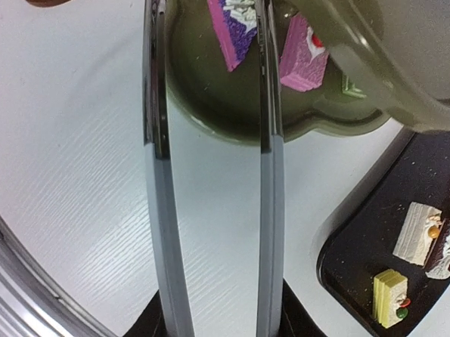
**Question:** which way do i move the gripper sideways to get away from the cream slice near (417, 231)?
A. left
B. right
**Answer:** A.

**Question:** Quick one: left or right to back the gripper off from the pink square cake?
A. right
B. left
**Answer:** B.

**Question:** Is the pink-and-purple cake slice near (233, 21) past the 0.1 metres mark from the gripper's fingertips when measured in a straight line?
A. Yes
B. No
**Answer:** A.

